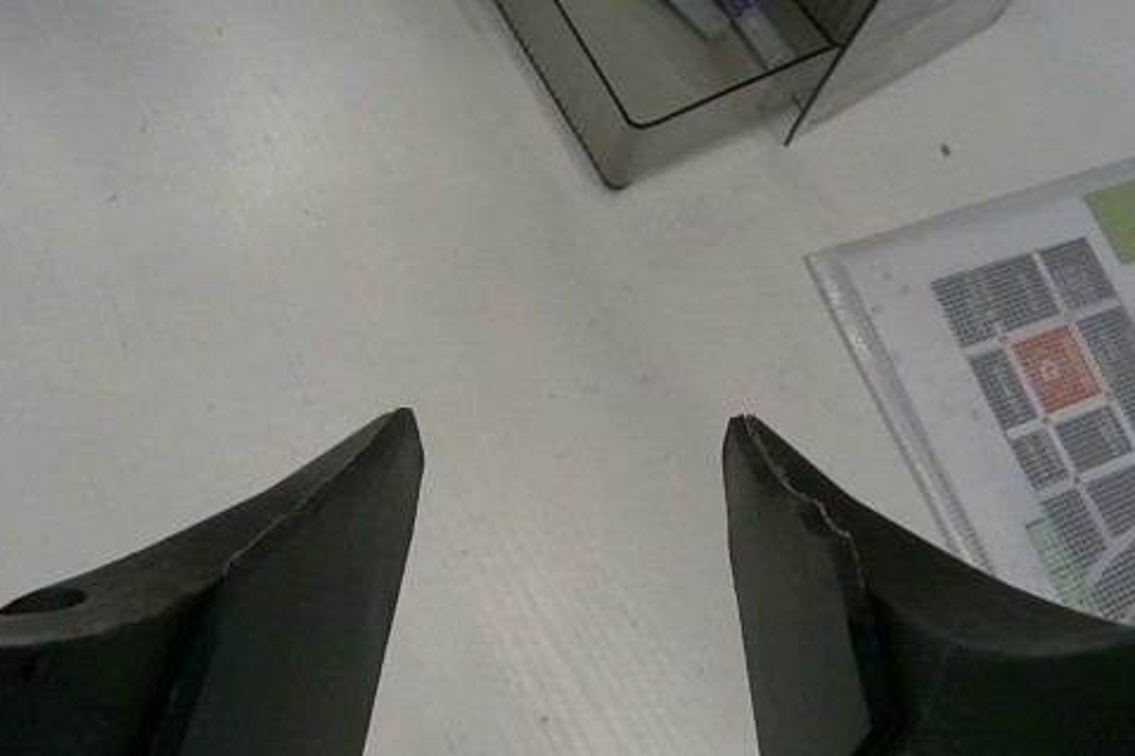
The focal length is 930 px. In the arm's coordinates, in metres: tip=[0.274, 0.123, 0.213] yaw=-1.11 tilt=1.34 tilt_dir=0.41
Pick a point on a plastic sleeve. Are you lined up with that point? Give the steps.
Plastic sleeve: at (1105, 373)
Spot straight below the gripper: (471, 619)
Offset right in the picture ~ 0.271 m
Offset up in the picture ~ 0.116 m
Picture right, in the arm's axes = (cos(yaw), sin(yaw)) = (cos(-1.11), sin(-1.11)) = (0.445, -0.896)
Picture up, in the arm's axes = (-sin(yaw), cos(yaw)) = (0.896, 0.445)
Move = offset right * picture right + offset up * picture up = 0.271 * (0.445, -0.896) + 0.116 * (0.896, 0.445) = (0.225, -0.191) m
Goal = tip + move = (0.274, 0.123) + (0.225, -0.191) = (0.499, -0.068) m
Distance to move = sqrt(0.225**2 + (-0.191)**2) = 0.295 m
Lined up (within 0.02 m)? 0.295 >= 0.02, so no
